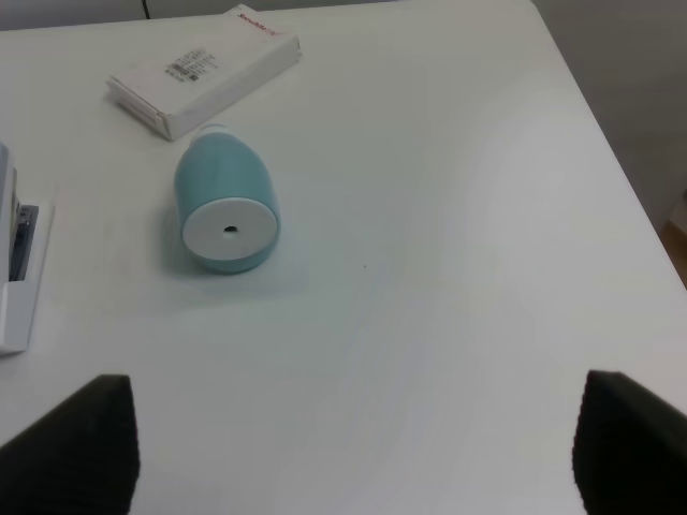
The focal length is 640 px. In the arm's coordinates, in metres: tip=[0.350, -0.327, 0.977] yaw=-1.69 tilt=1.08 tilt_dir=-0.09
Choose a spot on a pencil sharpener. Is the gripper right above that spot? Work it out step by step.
Pencil sharpener: at (224, 205)
Where the gripper would land: below the image
Offset right in the image: about -0.079 m
Offset up in the image: about 0.217 m
Image right, in the arm's axes = (cos(yaw), sin(yaw)) = (cos(-1.69), sin(-1.69)) = (-0.119, -0.993)
Image up, in the arm's axes = (-sin(yaw), cos(yaw)) = (0.993, -0.119)
Move = offset right * image right + offset up * image up = -0.079 * (-0.119, -0.993) + 0.217 * (0.993, -0.119) = (0.225, 0.053) m
Target = tip + move = (0.350, -0.327) + (0.225, 0.053) = (0.575, -0.274) m
Length of the move = sqrt(0.225^2 + 0.053^2) = 0.231 m
Lined up (within 0.02 m)? 0.231 >= 0.02, so no
